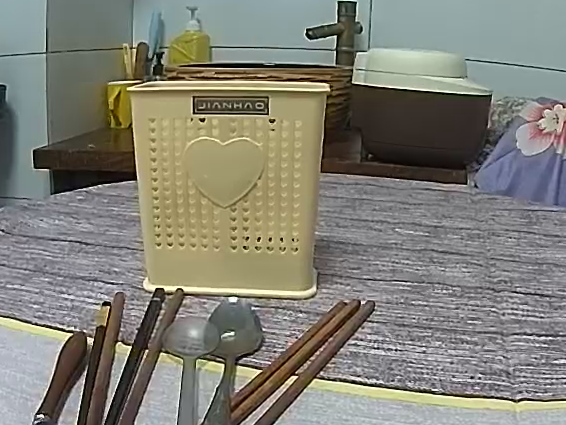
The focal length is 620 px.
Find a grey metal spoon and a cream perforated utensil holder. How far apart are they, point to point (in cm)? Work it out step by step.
Grey metal spoon: pixel (188, 337), depth ≈ 38.7 cm
Cream perforated utensil holder: pixel (227, 156), depth ≈ 42.0 cm
Difference across the image ≈ 12.3 cm
Depth difference = 42.0 − 38.7 = 3.3 cm
Straight-line distance = √(difference across the image² + depth difference²) = √(12.3² + 3.3²) = 12.7 cm
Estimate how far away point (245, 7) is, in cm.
138.2
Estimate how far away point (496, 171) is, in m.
0.963
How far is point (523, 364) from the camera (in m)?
0.366
